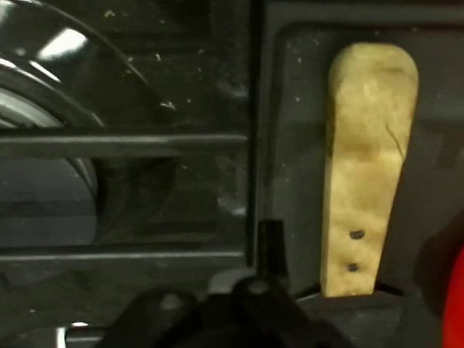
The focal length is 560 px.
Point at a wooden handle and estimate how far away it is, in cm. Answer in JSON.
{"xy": [372, 69], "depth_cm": 17.1}
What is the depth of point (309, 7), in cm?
16.2
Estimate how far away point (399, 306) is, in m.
0.283
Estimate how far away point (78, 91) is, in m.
0.191
